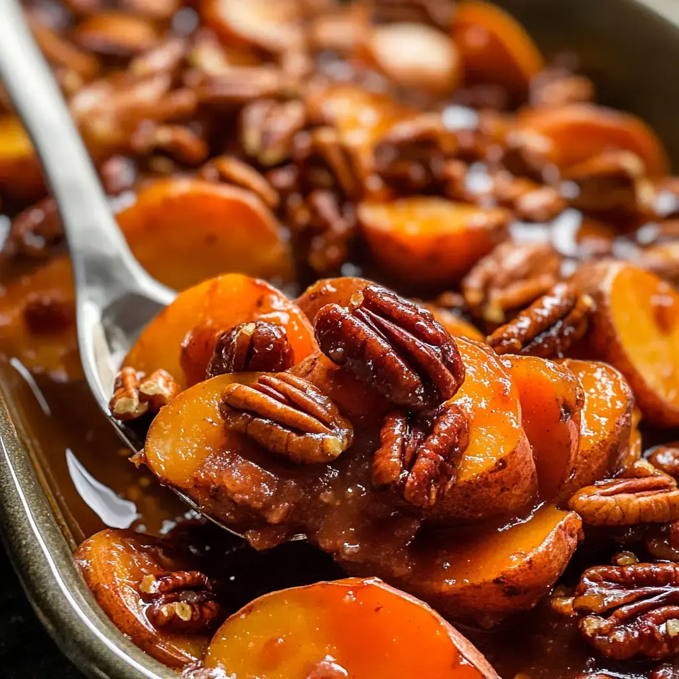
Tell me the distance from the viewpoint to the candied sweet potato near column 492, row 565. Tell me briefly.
Roughly 9.3 in from the viewpoint.
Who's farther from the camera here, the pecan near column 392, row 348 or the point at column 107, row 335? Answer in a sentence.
The more distant is the point at column 107, row 335.
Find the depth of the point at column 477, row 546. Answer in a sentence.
Its depth is about 9.5 in.
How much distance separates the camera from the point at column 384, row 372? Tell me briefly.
9.2 in or so.
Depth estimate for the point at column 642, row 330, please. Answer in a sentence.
Its depth is about 11.7 in.
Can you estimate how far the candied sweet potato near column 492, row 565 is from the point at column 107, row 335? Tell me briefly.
Somewhere around 4.8 in.
